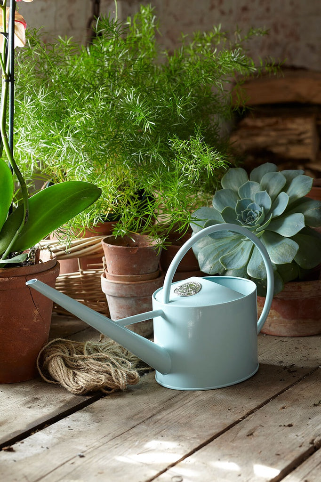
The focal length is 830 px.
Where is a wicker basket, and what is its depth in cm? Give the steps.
Location: (81, 278)
Opposite edges: (71, 241), (96, 310)
Span in the image = sqrt((96 - 71)^2 + (310 - 241)^2) = 73 px
Physical span ≈ 13.6 cm
Distance = focal length * physical span / span in the image = 830 * 13.6 / 73 = 154.6 cm
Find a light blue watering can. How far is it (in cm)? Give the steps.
Location: (192, 324)
Opposite edges: (30, 287), (263, 322)
Span in the image = sqrt((263 - 30)^2 + (322 - 287)^2) = 236 px
Physical span ≈ 35.2 cm
Distance = focal length * physical span / span in the image = 830 * 35.2 / 236 = 123.8 cm
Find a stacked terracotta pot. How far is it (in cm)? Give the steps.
Location: (131, 277)
Opposite edges: (128, 236), (134, 330)
Span in the image = sqrt((134 - 128)^2 + (330 - 236)^2) = 94 px
Physical span ≈ 16.3 cm
Distance = focal length * physical span / span in the image = 830 * 16.3 / 94 = 143.9 cm
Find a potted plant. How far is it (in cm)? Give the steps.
Location: (132, 121)
Opposite edges: (18, 118), (228, 121)
Span in the image = sqrt((228 - 18)^2 + (121 - 118)^2) = 210 px
Physical span ≈ 37.3 cm
Distance = focal length * physical span / span in the image = 830 * 37.3 / 210 = 147.4 cm
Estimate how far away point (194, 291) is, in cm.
124.1
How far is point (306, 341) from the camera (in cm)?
140.3
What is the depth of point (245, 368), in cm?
126.1
